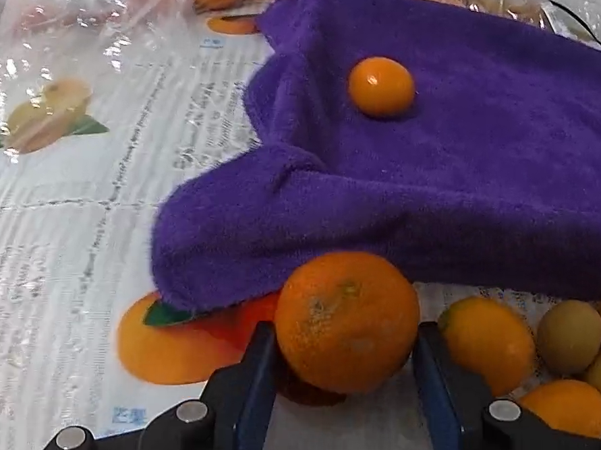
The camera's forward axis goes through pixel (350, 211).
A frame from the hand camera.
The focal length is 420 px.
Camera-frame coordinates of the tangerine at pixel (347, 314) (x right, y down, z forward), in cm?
(0.0, 2.2, 10.2)
